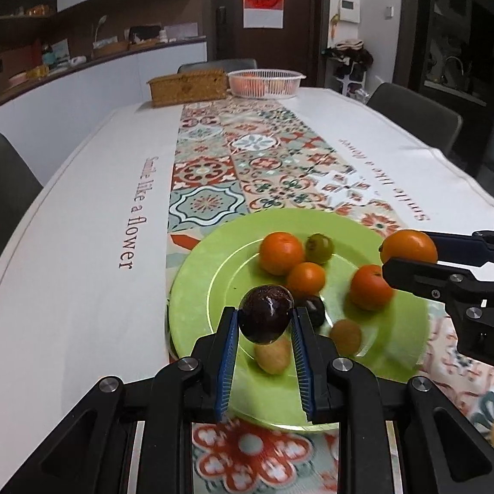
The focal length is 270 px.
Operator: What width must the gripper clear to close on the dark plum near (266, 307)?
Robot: ~0.9 in
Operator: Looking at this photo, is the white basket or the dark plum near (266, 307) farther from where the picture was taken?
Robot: The white basket
